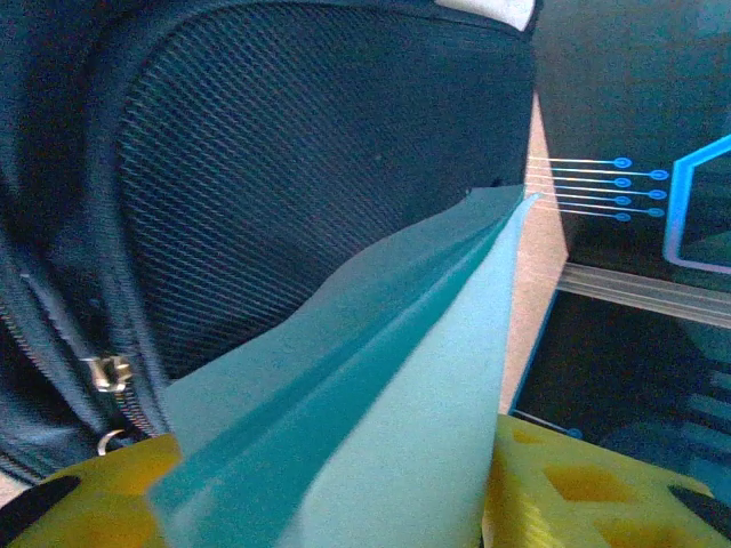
Seen from the camera, the teal book at pixel (387, 388) lies at a depth of 7 cm.
The camera depth at the point at (519, 30) is 22 cm.
The point at (31, 345) sits deeper in the scene than the point at (70, 53), by 2 cm.
